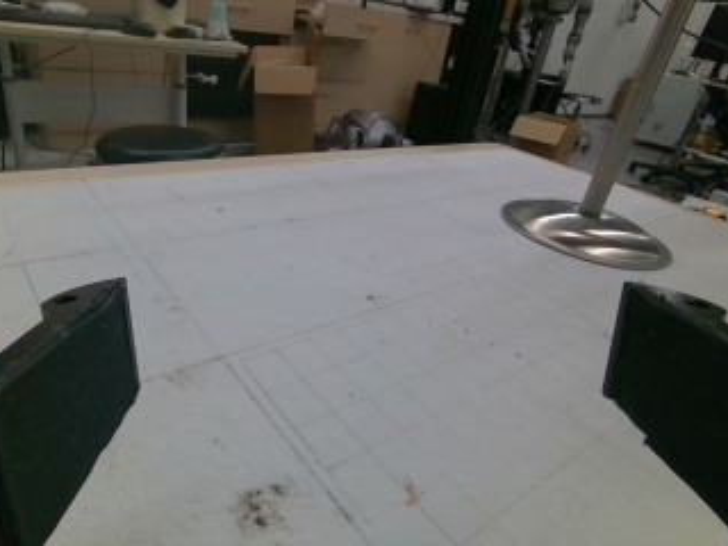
Would you say pixel x=415, y=112 lies more than 1800 mm from where the camera is? -> Yes.
How far from the camera would you say pixel x=44, y=444 is, in mm? A rough figure will do. Tell me briefly. -> Depth: 59 mm.
Find which of pixel x=67, y=64 and pixel x=294, y=117 lies farther from the camera. Answer in a sentence. -> I think pixel x=294, y=117.
distance from camera to pixel x=69, y=262, in mm? A rough figure will do. Answer in a sentence. -> I'd estimate 282 mm.
Compute the depth of pixel x=669, y=285 in camera coordinates. Answer in mm. A rough figure will do. Tell me briefly. -> Approximately 414 mm.
